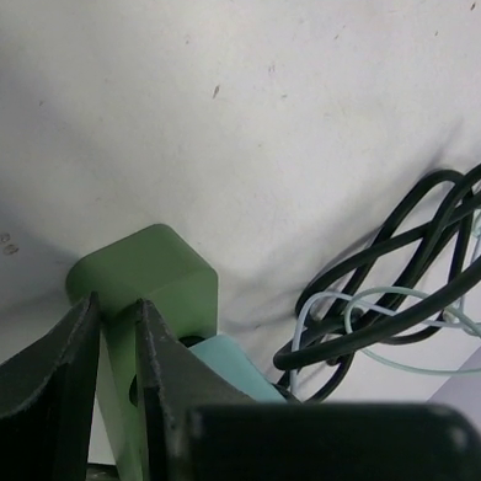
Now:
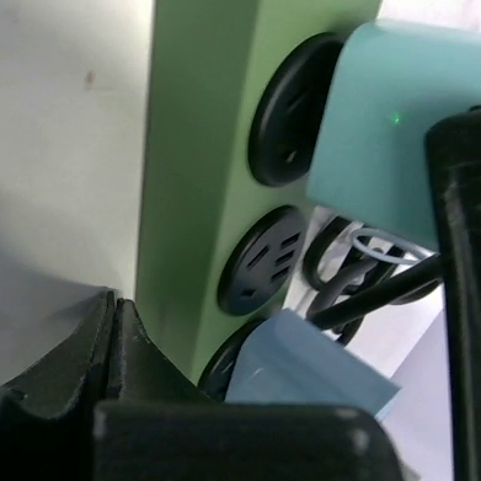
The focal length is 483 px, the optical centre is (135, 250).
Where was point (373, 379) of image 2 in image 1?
moved
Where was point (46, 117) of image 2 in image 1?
[185, 109]
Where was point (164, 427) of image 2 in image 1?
on the gripper
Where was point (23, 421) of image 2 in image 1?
on the gripper
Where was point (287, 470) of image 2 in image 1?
on the gripper
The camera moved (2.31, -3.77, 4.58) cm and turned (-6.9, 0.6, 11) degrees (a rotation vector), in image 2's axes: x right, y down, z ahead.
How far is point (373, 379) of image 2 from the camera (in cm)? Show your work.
Same point in image 1: it moved, so can't triangulate
Estimated depth ≈ 14.3 cm
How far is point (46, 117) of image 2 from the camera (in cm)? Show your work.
Same point in image 1: (185, 109)
Lens distortion: small
With the camera's turn undone = (185, 109) rotated by (6.9, -0.6, -11) degrees = (147, 37)
Shift in x = 147 - 46 = 101 px
Pixels from centre = 147 - 135 = 12 px
Depth = (focal length × move right - pixels from centre × move ahead) / shift = (483 × 2.31 - 12 × 4.58) / 101 = (1115.73 - 54.96) / 101 = 1060.77 / 101 = 10.5 cm
